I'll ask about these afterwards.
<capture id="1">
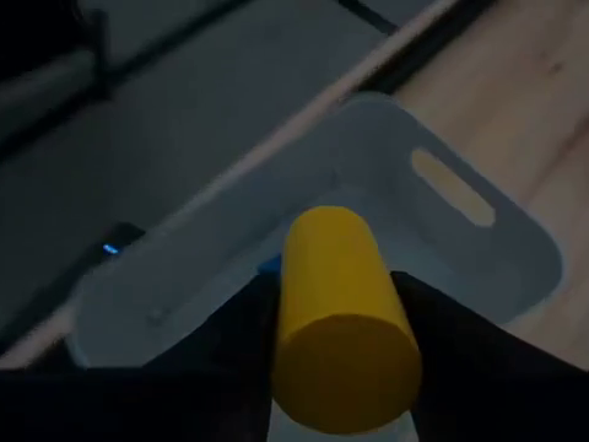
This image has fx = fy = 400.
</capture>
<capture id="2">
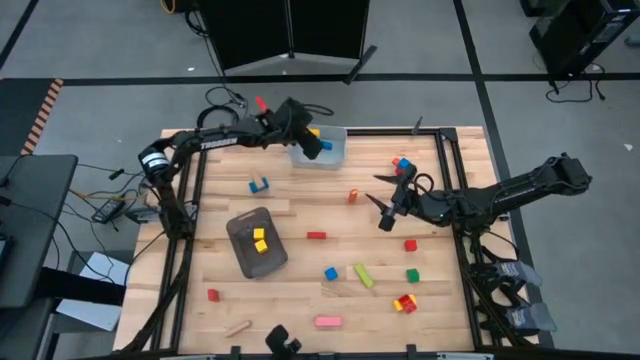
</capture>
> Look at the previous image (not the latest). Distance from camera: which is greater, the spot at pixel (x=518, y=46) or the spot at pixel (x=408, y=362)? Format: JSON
{"estimate": "spot at pixel (x=518, y=46)"}
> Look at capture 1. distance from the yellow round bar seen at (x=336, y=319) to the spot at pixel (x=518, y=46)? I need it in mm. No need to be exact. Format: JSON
{"estimate_mm": 377}
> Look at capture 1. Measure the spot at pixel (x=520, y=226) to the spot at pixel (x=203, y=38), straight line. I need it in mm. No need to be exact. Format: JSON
{"estimate_mm": 1570}
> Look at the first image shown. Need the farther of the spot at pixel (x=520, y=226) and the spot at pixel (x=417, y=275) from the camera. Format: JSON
{"estimate": "spot at pixel (x=417, y=275)"}
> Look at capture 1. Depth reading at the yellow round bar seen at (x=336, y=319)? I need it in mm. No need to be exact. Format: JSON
{"estimate_mm": 74}
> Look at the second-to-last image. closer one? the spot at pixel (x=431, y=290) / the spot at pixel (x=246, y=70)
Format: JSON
{"estimate": "spot at pixel (x=431, y=290)"}
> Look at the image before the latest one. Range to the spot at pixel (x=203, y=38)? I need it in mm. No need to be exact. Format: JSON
{"estimate_mm": 1521}
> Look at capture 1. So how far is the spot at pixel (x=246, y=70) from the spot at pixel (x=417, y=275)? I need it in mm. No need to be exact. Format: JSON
{"estimate_mm": 1357}
